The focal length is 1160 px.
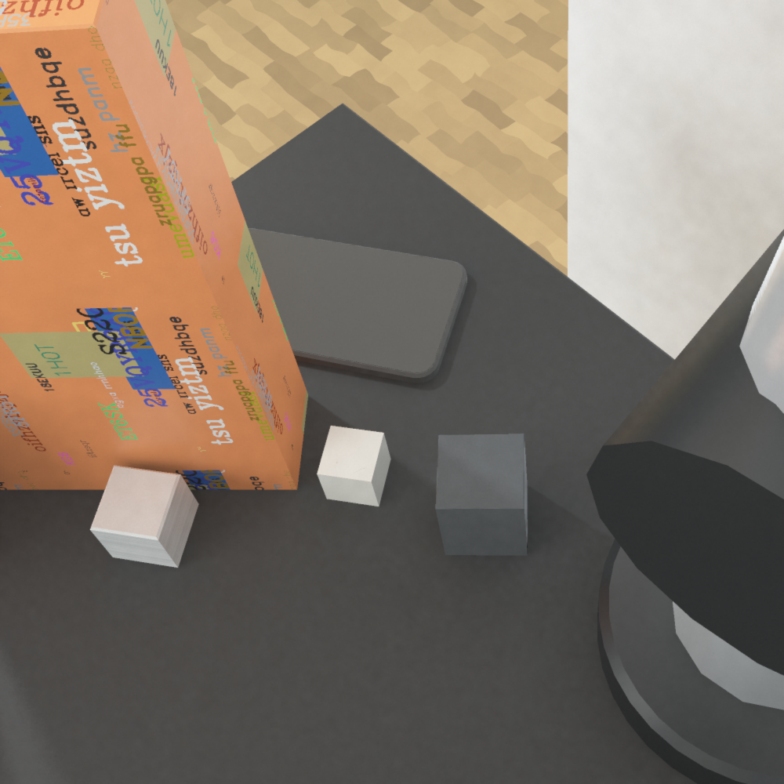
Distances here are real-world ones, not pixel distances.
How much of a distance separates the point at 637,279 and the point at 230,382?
57.6 centimetres

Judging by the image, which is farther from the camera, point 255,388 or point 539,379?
point 539,379

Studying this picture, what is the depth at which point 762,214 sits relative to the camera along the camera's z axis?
2.588 feet

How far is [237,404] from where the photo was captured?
496 mm

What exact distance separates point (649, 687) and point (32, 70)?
0.319 m

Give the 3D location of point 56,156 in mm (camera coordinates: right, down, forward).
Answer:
(-107, -75, 368)

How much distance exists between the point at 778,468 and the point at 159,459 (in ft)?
1.089

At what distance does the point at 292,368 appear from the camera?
55.5 cm

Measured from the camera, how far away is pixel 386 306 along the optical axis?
1.983 feet

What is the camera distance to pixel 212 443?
528mm

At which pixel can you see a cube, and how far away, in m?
(145,516), 0.528 m

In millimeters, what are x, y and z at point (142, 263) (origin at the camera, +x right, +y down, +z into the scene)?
(-89, -46, 414)

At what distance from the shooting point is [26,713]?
1.711 ft

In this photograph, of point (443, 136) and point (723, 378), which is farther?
point (443, 136)

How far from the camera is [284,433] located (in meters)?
0.537

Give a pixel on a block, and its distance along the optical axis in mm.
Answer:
(354,466), 537 mm

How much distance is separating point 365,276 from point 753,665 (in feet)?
0.965

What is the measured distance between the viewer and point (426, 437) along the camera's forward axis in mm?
570
